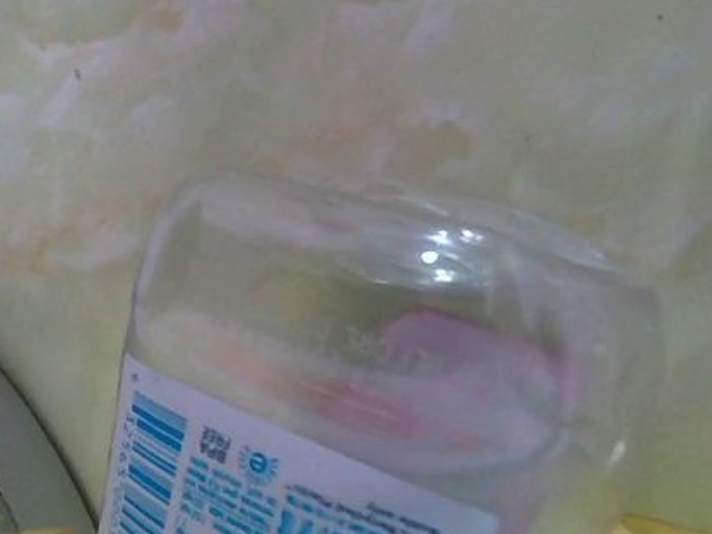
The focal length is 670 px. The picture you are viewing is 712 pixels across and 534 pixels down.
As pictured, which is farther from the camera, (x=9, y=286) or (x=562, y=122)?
(x=9, y=286)

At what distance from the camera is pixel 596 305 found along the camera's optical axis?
0.096 meters

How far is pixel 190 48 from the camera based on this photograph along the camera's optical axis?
0.406 feet

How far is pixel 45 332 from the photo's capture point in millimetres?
150

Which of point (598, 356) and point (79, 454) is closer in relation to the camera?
point (598, 356)

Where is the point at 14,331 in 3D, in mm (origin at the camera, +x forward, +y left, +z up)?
(155, 82, -15)

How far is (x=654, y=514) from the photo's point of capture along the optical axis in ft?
0.318

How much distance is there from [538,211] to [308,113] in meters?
0.042

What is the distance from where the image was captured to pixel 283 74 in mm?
116

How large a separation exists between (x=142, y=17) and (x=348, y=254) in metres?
0.065

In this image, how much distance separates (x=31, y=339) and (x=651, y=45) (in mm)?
139

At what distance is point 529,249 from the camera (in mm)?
100

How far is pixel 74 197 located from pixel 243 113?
0.156ft

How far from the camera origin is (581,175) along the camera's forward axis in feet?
0.318

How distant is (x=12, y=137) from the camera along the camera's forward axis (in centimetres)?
14.8

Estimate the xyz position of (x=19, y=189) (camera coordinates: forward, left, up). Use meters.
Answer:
(0.149, 0.077, 0.018)

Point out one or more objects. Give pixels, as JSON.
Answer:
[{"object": "blue-label bottle", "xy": [353, 464]}]
